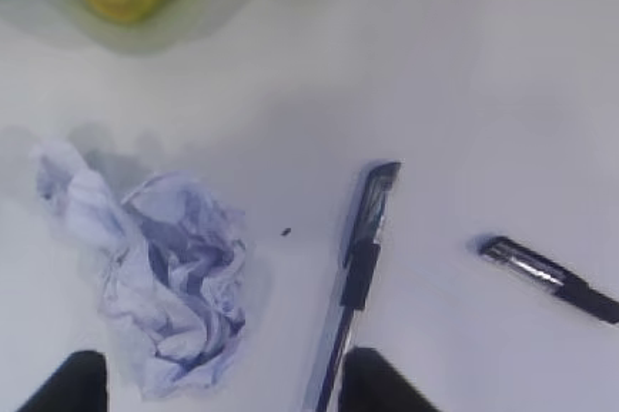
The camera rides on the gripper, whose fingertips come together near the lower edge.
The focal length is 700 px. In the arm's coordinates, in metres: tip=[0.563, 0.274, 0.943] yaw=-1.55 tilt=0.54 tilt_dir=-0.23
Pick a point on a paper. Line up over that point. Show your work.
Paper: at (170, 282)
Where the gripper would land: (163, 357)
Gap right in the image ≈ 0.001 m
Gap up in the image ≈ 0.027 m
Image right, in the arm's axes = (cos(yaw), sin(yaw)) = (cos(-1.55), sin(-1.55)) = (0.021, -1.000)
Image up, in the arm's axes = (-sin(yaw), cos(yaw)) = (1.000, 0.021)
Move = gap right × image right + gap up × image up = 0.001 × (0.021, -1.000) + 0.027 × (1.000, 0.021) = (0.027, 0.000) m
New position = tip + move = (0.563, 0.274) + (0.027, 0.000) = (0.590, 0.274) m
Distance to move = √(0.027² + 0.000²) = 0.027 m
Lined up before the move (within 0.02 m)? 0.027 ≥ 0.02, so no
